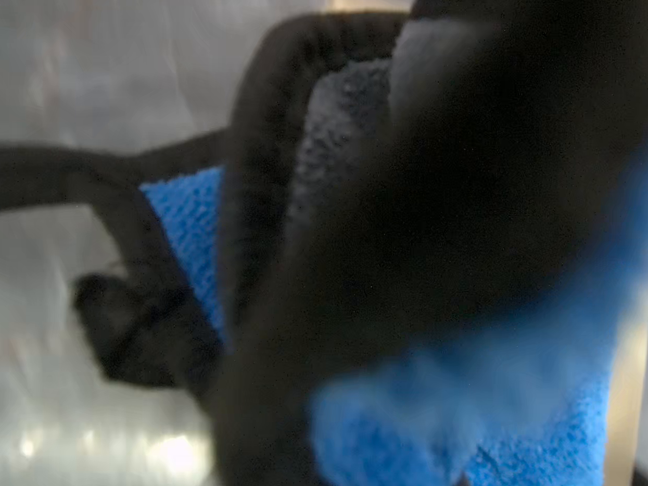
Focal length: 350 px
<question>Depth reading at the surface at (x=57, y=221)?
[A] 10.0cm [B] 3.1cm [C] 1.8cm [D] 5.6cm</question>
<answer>A</answer>
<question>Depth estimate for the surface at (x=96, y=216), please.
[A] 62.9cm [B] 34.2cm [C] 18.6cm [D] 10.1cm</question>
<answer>D</answer>
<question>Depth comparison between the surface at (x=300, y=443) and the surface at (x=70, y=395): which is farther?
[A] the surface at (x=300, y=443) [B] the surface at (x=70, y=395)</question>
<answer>B</answer>
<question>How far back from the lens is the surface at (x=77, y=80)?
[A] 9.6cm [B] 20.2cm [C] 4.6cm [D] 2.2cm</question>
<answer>A</answer>
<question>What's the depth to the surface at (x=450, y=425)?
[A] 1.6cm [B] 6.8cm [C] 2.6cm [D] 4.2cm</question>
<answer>B</answer>
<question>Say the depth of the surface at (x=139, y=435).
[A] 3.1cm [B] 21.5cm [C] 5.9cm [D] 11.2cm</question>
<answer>D</answer>
